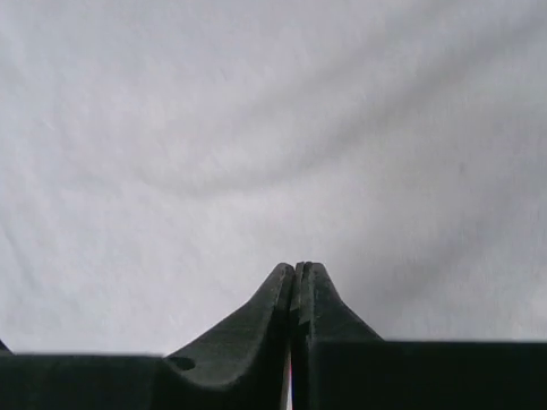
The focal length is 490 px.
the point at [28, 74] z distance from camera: 0.307 meters
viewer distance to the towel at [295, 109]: 0.227 meters
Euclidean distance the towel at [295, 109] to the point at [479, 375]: 0.203 meters
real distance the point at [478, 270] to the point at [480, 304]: 0.014 meters
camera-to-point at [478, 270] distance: 0.195 meters
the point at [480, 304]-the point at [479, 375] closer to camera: the point at [479, 375]
